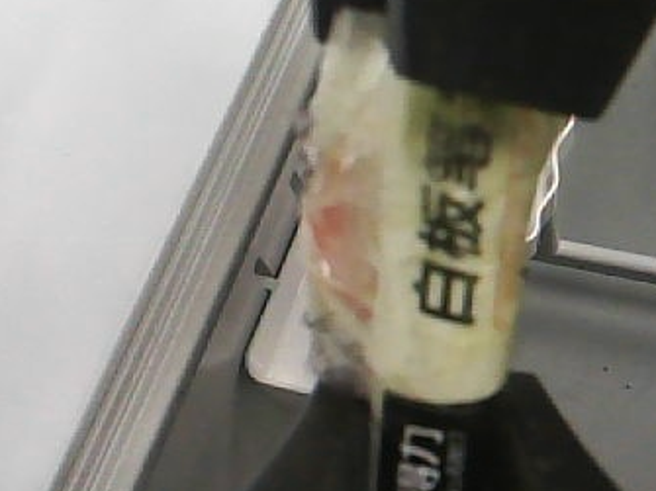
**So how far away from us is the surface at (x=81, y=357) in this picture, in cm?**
24.2 cm

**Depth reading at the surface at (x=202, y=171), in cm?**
25.9 cm

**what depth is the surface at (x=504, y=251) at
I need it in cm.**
9.5 cm

